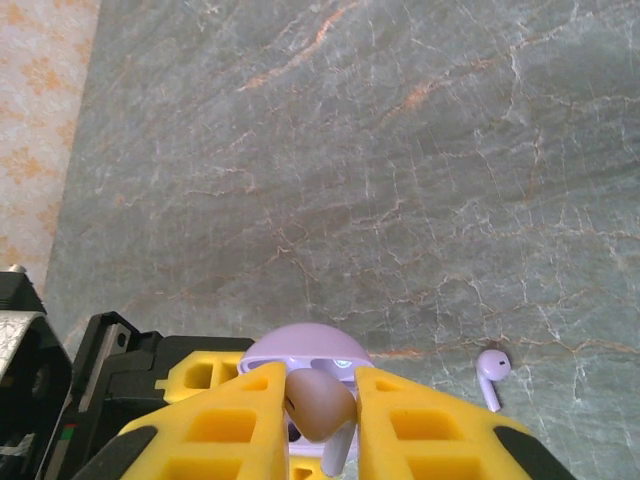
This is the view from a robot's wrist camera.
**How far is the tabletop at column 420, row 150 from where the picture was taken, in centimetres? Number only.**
25.7

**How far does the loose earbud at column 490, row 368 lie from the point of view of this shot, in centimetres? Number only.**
20.4

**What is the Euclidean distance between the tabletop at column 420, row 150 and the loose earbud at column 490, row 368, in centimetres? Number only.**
13.9

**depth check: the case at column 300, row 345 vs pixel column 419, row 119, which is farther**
pixel column 419, row 119

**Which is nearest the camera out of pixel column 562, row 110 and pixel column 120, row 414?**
pixel column 120, row 414

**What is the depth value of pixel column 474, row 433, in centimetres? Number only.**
6.1

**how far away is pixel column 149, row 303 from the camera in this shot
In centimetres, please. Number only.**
40.9

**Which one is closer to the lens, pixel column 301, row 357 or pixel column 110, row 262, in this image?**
pixel column 301, row 357

